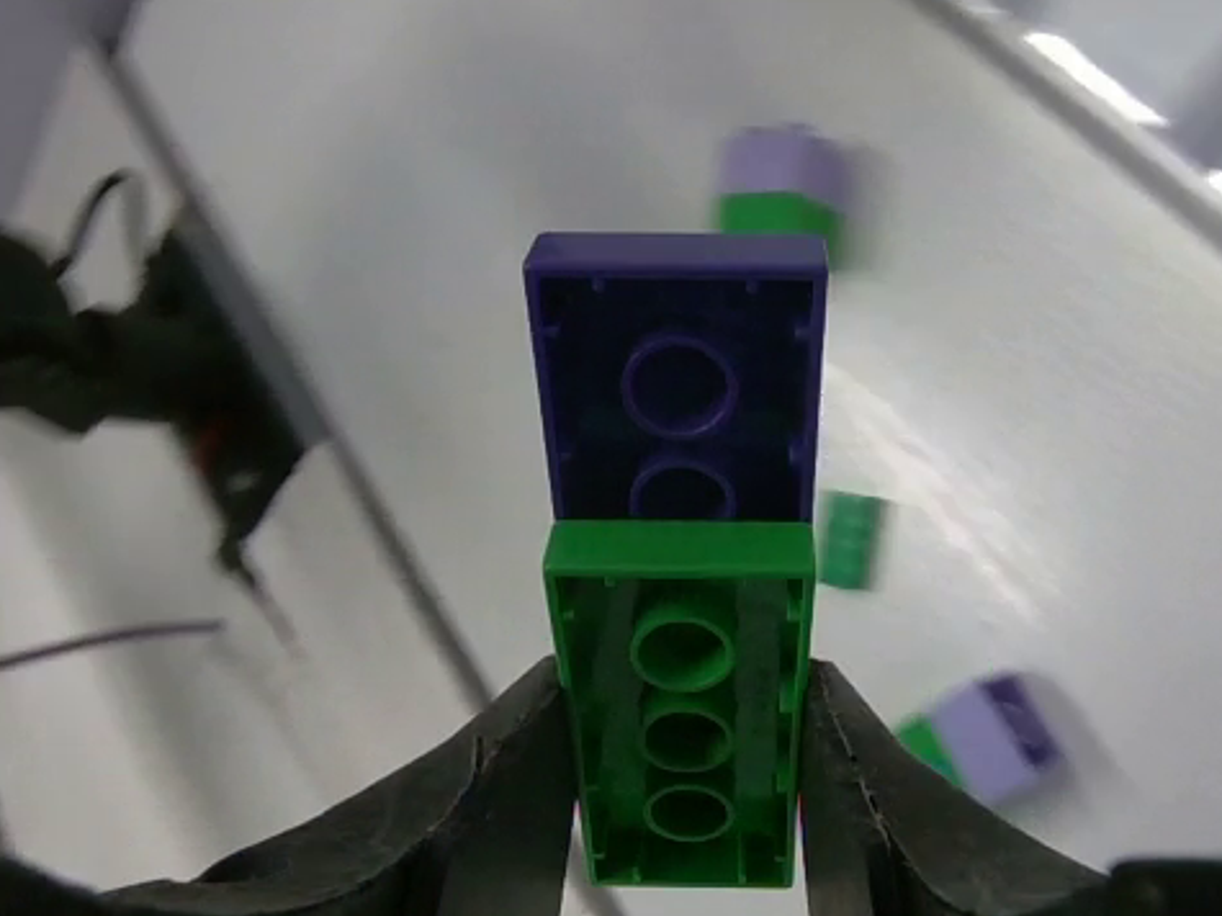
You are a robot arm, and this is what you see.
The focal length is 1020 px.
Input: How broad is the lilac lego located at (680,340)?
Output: 32 mm
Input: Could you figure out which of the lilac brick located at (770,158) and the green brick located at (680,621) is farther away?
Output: The lilac brick
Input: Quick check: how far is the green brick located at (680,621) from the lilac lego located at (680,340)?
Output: 34 mm
